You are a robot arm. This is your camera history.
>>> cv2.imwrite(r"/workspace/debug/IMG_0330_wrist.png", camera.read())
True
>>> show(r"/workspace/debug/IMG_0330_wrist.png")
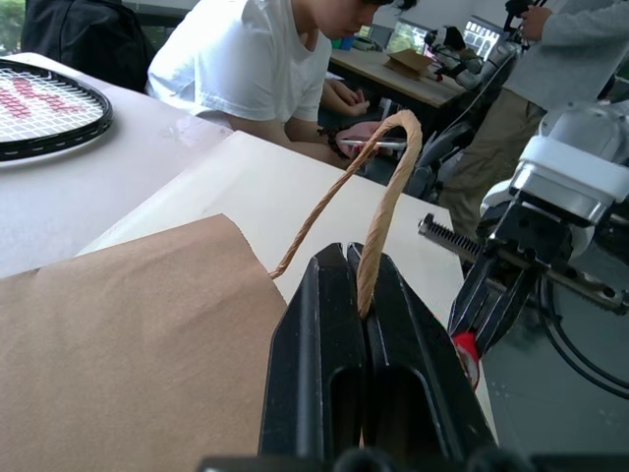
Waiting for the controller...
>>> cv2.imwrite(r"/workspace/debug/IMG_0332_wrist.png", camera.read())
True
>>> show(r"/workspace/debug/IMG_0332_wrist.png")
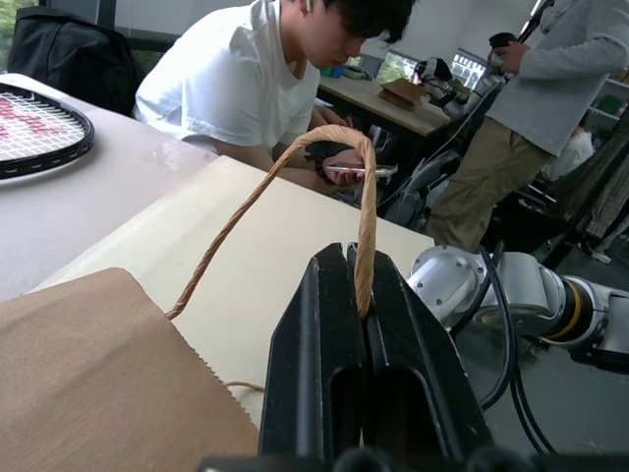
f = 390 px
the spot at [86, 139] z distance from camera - 49 cm.
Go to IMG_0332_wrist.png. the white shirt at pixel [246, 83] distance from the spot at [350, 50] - 22 cm.
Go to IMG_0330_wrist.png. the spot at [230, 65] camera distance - 72 cm.
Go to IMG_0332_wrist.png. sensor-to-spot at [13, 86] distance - 55 cm.
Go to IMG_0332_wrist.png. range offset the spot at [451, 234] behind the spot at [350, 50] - 77 cm.
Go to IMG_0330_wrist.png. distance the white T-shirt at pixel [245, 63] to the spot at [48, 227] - 51 cm.
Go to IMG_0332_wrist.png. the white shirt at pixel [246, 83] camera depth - 74 cm.
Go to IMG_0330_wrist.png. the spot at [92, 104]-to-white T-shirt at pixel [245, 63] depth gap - 19 cm.
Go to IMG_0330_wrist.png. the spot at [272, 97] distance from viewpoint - 78 cm.
